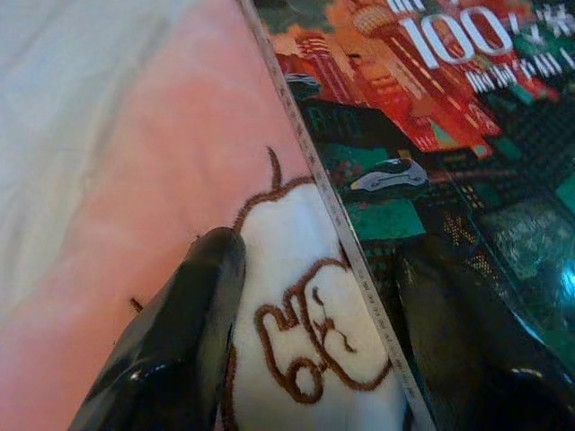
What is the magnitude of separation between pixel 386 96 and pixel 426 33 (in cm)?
3.9

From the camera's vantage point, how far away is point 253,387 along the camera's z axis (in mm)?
92

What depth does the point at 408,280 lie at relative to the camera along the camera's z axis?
9.2cm

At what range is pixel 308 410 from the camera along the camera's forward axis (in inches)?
3.53

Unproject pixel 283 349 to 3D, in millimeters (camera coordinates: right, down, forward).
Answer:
(-2, 34, 95)

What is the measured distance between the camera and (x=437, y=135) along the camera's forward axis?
0.123 m

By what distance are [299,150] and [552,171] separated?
8.5cm

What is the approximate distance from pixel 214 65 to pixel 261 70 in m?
0.019

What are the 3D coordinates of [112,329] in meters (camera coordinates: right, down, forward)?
(-0.047, 0.030, 0.096)

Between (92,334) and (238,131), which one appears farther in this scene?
(238,131)

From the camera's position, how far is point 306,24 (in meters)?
0.141

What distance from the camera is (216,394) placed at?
79mm

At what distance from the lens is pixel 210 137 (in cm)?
12.4

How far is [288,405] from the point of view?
9.0 cm

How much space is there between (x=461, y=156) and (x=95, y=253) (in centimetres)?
11.7

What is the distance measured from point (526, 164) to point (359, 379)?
0.089 m

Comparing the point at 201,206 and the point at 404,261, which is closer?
the point at 404,261

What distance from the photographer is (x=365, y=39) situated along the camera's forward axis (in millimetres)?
140

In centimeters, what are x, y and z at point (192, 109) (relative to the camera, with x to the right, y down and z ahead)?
(-3.5, -3.8, 13.0)

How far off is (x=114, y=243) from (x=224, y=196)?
35 millimetres

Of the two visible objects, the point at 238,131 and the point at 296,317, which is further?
the point at 238,131
